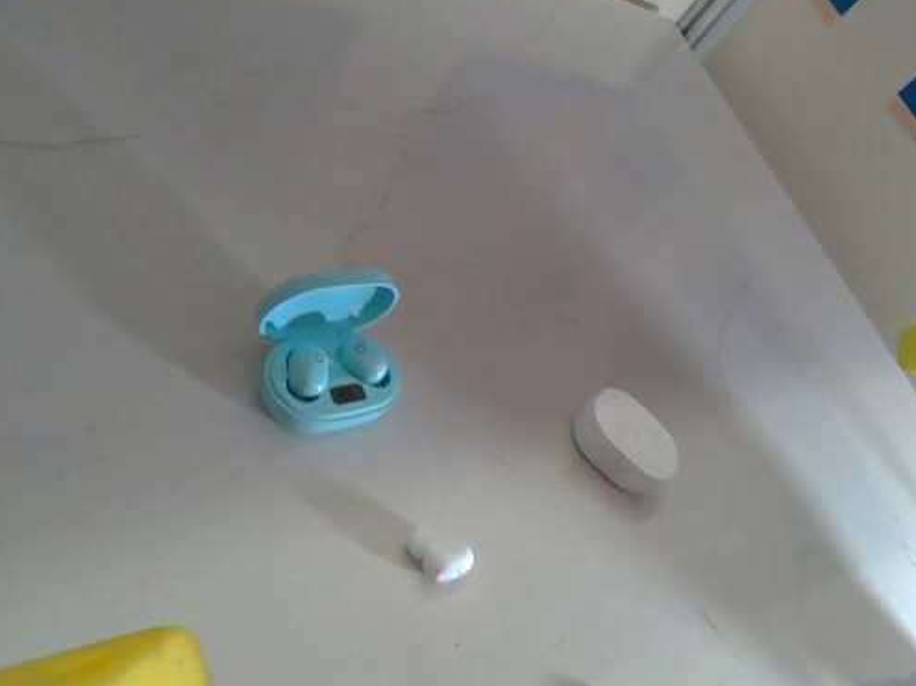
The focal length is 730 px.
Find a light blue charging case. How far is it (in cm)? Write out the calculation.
Position in the image: (319, 309)
Edges: (327, 272), (327, 431)
Size in the image = 431 - 272 = 159 px
Physical size ≈ 6.3 cm
Depth = focal length × physical size / size in the image = 730 × 6.3 / 159 = 28.9 cm
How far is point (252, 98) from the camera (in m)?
0.38
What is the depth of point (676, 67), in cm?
76.3
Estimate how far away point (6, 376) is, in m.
0.24
